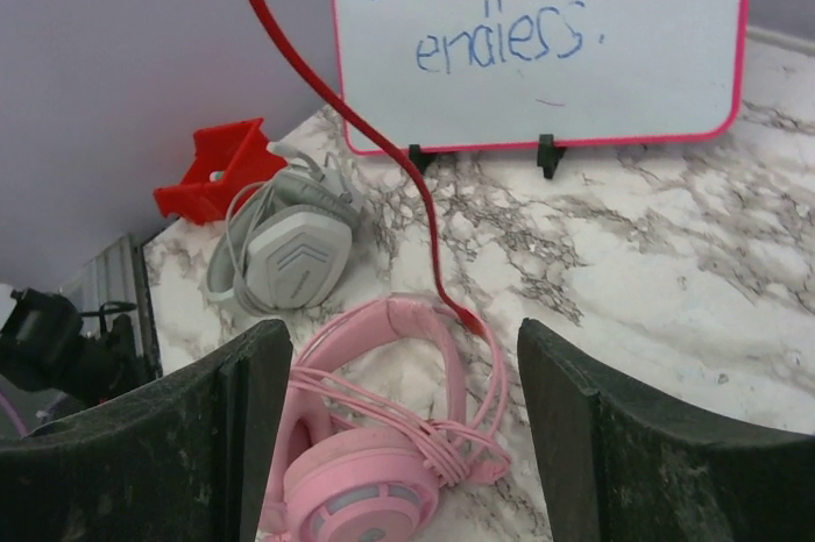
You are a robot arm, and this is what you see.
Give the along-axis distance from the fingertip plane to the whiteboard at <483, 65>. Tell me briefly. Around 15.6 in to go.
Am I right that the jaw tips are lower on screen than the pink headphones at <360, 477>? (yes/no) No.
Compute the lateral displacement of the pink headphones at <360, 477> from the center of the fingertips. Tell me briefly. Just about 1.2 in left.
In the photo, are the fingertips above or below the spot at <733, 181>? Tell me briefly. The fingertips appear below the spot at <733, 181> in the photo.
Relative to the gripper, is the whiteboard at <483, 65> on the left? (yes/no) no
